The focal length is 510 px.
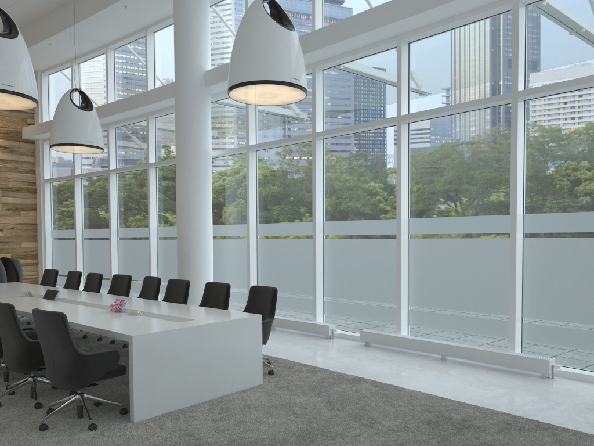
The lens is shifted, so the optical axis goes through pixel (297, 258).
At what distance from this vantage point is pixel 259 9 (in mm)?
5328

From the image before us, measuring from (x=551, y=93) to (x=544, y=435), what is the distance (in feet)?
12.4

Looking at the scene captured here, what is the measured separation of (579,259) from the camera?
5.61m

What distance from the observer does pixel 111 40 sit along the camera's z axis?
1195 cm

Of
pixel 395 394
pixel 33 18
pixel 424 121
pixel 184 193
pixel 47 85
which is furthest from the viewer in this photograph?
pixel 47 85

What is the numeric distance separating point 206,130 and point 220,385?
579cm

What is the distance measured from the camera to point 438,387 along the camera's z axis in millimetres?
5280

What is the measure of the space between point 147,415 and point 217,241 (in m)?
6.03

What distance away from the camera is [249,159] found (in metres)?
9.22

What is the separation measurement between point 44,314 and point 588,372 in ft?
17.7

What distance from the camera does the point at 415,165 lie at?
707 cm

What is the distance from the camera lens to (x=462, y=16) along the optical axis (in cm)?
634

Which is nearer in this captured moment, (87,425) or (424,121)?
(87,425)

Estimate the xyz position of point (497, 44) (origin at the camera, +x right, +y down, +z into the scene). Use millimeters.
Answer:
(2418, -2583, 6207)

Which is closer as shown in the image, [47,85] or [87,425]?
[87,425]

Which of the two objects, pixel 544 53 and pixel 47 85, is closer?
pixel 544 53

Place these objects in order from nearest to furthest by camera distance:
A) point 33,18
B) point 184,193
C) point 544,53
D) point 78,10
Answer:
point 544,53, point 184,193, point 78,10, point 33,18

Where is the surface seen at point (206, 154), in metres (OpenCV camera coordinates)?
(-1.65, -1.90, 9.43)

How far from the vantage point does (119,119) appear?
1184 cm

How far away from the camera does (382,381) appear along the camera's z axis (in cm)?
548

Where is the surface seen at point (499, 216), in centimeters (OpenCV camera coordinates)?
(246, -51, 625)

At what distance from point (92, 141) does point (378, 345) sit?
5792mm

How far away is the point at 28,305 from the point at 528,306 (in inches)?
235
